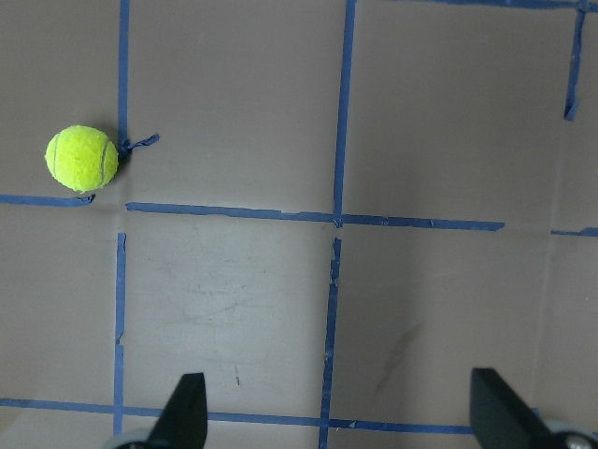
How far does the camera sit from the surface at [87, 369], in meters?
0.498 meters, roughly.
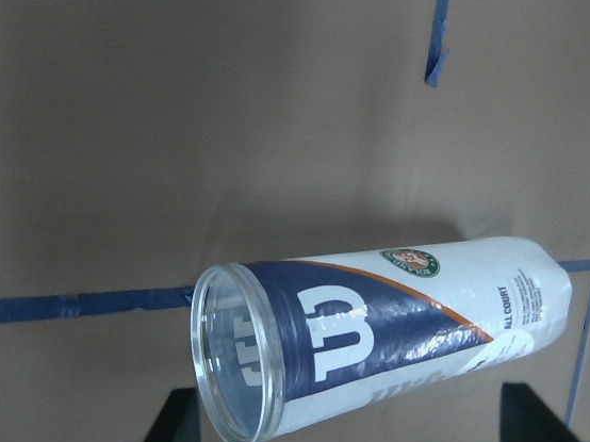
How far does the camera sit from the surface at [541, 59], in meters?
0.343 meters, roughly.
